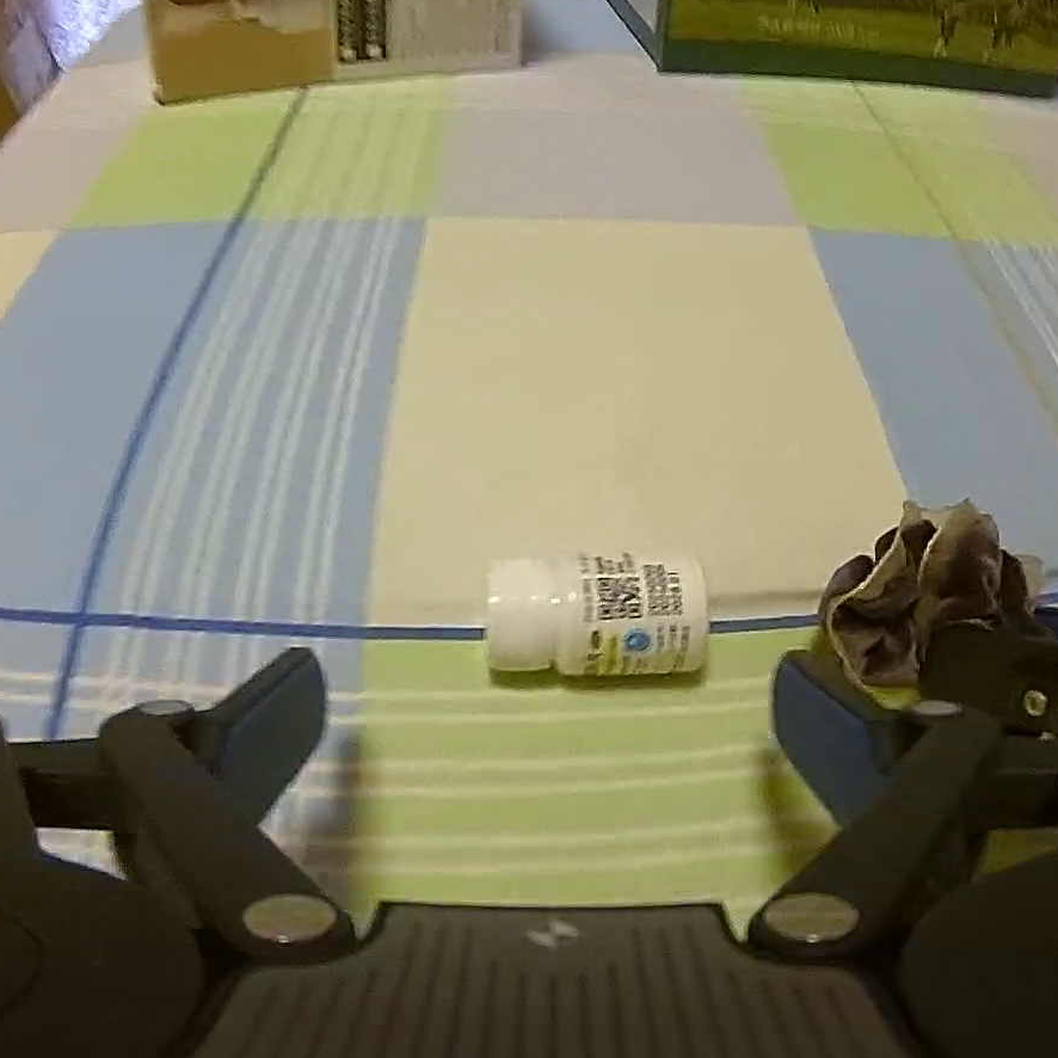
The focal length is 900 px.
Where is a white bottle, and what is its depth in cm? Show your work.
Pixel: (586, 616)
Edge pixels: (487, 614), (707, 614)
Size in pixels = 707 − 487 = 220 px
Actual size ≈ 4.6 cm
Depth = focal length × actual size ÷ size in pixels = 900 × 4.6 ÷ 220 = 18.8 cm
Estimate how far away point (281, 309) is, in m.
0.278
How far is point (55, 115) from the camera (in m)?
0.371
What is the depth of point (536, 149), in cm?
35.9
